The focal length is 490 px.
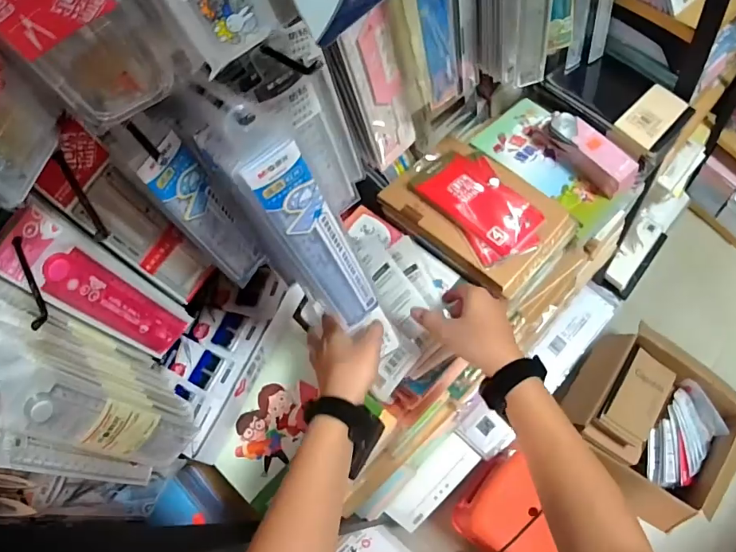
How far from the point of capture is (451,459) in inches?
44.56

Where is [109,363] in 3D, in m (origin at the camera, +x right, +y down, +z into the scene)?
(-0.187, 0.056, 0.312)

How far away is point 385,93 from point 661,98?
49.4cm

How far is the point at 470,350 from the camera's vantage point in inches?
17.38

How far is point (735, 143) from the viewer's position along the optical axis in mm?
1176

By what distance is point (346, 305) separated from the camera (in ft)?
1.33

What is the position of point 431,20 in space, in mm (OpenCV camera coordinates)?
(56, -247, 420)

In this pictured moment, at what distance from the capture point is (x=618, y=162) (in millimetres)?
578

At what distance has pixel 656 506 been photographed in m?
0.96

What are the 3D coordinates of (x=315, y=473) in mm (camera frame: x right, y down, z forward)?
(-44, 157, 368)

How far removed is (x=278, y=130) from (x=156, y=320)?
8.04 inches

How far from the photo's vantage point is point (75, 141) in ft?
0.89

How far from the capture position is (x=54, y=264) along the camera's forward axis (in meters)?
0.27

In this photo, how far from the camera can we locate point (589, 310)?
1.24 metres
